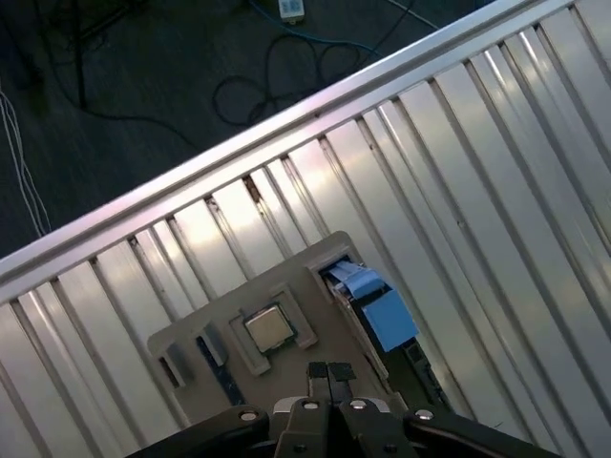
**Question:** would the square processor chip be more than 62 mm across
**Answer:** no

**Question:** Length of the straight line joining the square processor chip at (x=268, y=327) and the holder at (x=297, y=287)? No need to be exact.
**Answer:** 43 mm

